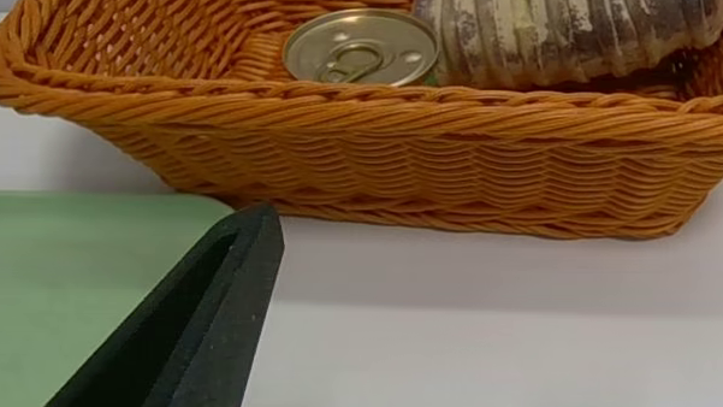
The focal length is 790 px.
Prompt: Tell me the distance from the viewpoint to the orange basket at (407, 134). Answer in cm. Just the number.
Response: 26.5

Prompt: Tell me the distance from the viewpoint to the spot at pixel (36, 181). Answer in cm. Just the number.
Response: 39.9

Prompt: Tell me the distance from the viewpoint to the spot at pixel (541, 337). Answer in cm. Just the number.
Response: 29.5

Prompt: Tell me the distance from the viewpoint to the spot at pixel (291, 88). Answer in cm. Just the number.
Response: 26.9

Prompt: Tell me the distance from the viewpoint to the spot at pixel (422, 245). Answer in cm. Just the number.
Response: 34.2

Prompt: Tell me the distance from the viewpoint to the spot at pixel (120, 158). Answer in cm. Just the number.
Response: 40.5

